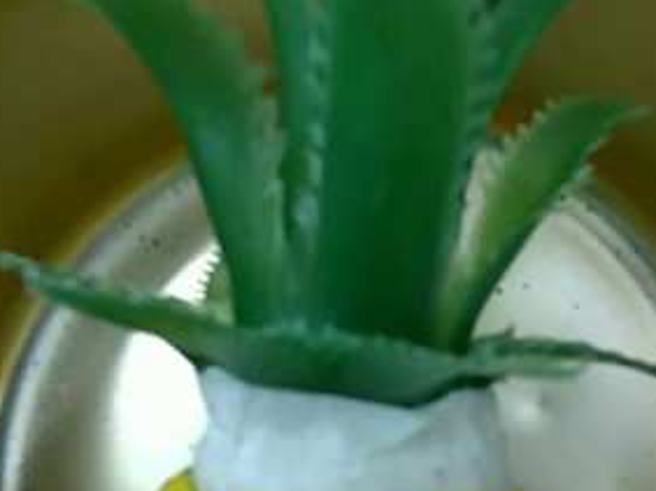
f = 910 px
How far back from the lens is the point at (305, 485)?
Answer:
8.6cm.
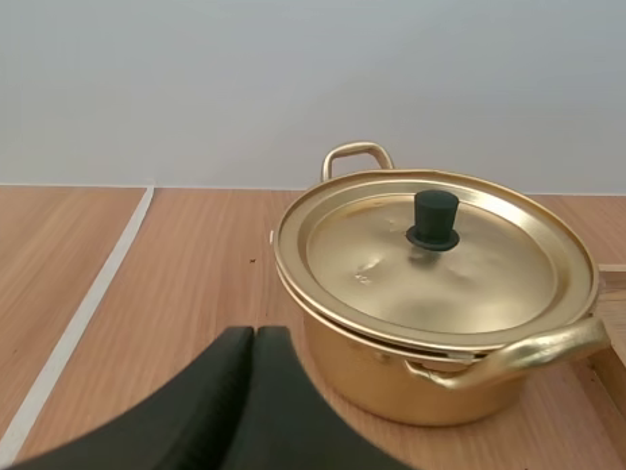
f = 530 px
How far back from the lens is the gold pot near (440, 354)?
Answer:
22.1cm.
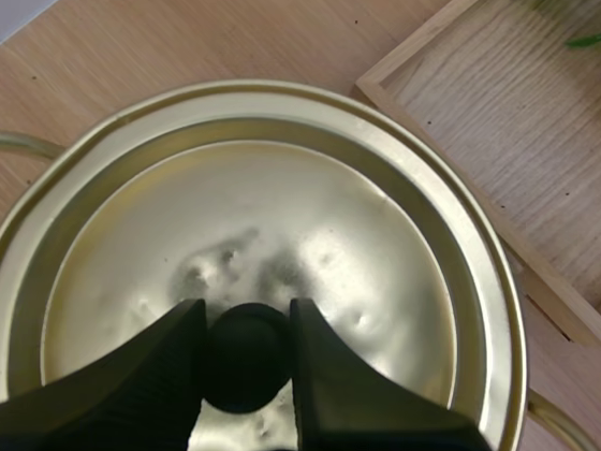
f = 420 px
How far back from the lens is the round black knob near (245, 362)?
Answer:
11.5cm.
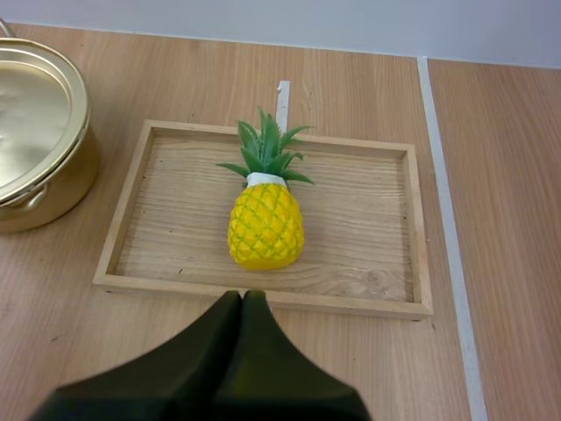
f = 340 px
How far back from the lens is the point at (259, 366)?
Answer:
6.5cm.
